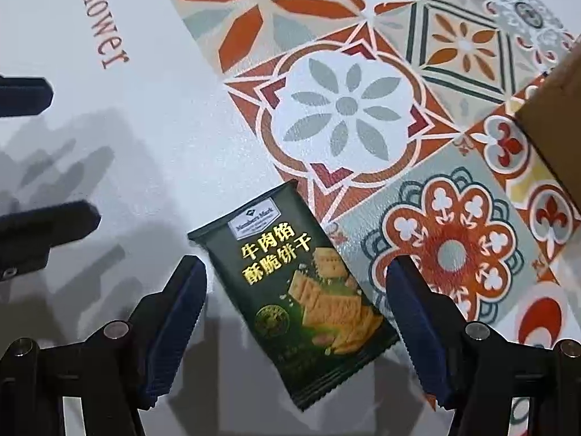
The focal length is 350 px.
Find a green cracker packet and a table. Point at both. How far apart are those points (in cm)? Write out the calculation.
Green cracker packet: at (300, 296), depth ≈ 13.4 cm
Table: at (25, 4), depth ≈ 20.1 cm
Difference in the image plane ≈ 29.3 cm
Depth difference = 20.1 − 13.4 = 6.7 cm
Straight-line distance = √(difference in the image plane² + depth difference²) = √(29.3² + 6.7²) = 30.1 cm
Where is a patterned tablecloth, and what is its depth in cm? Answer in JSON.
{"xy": [337, 111], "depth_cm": 17.7}
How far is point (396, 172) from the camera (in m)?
0.168
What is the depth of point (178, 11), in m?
0.197
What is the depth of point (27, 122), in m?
0.164
